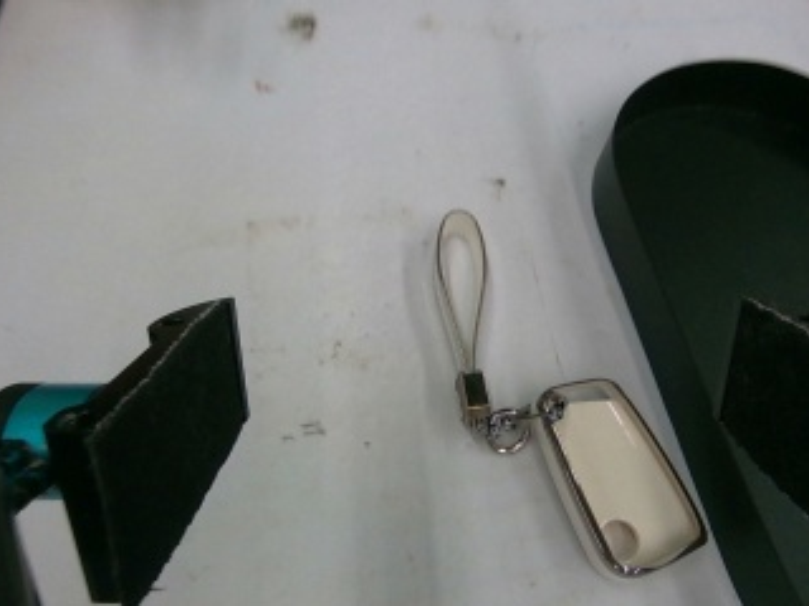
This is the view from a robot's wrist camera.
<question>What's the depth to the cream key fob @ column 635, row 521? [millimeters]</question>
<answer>184 mm</answer>
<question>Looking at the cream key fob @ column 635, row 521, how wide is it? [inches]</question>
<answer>1.6 in</answer>
